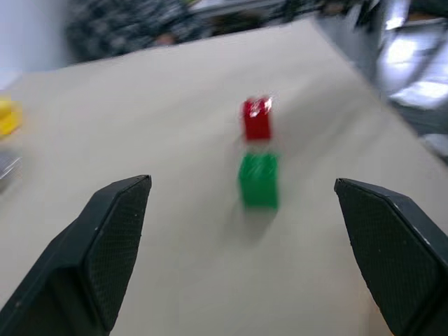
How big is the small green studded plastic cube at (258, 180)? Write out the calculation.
Physical size: about 5.1 cm
Edge pixels: (257, 154), (259, 206)
Size in pixels = sqrt((259 - 257)^2 + (206 - 154)^2) = 52 px
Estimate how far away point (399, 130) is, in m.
0.300
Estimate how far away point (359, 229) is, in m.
0.085
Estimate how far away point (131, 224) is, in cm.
8.1
